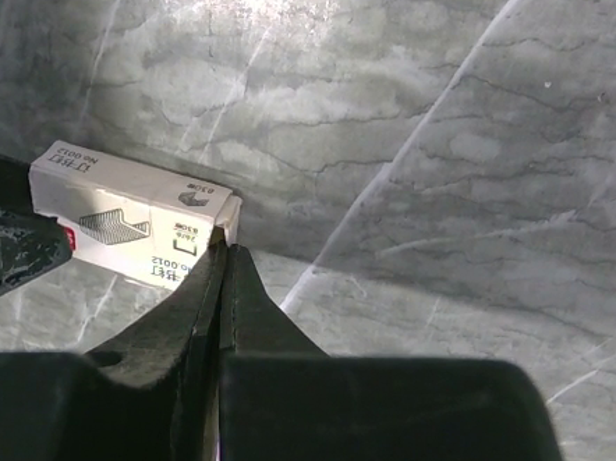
Set the gripper width for the small box: how wide is it?
1.3 in

